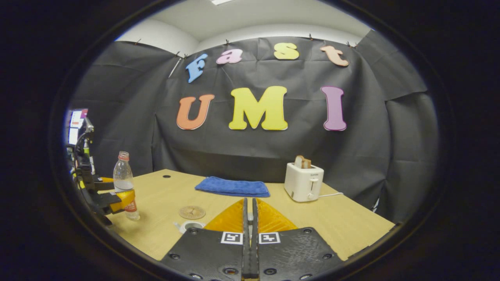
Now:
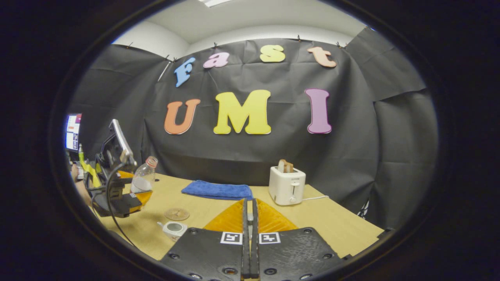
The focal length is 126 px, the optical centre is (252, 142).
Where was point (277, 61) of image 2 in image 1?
[291, 58]
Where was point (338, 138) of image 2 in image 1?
[352, 136]
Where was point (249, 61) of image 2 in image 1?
[263, 58]
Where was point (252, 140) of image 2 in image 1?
[268, 136]
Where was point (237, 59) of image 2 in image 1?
[251, 55]
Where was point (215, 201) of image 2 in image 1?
[231, 198]
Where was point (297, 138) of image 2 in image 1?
[313, 135]
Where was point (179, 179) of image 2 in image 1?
[191, 175]
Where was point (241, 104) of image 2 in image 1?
[257, 100]
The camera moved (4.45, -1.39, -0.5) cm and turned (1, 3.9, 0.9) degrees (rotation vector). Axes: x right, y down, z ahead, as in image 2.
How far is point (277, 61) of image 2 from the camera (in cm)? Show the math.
In image 1: (291, 58)
Lens distortion: too large to triangulate
Depth by eye ≈ 74.2 cm
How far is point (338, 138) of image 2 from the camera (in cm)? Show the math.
In image 1: (352, 136)
Lens distortion: too large to triangulate
Depth by eye ≈ 56.2 cm
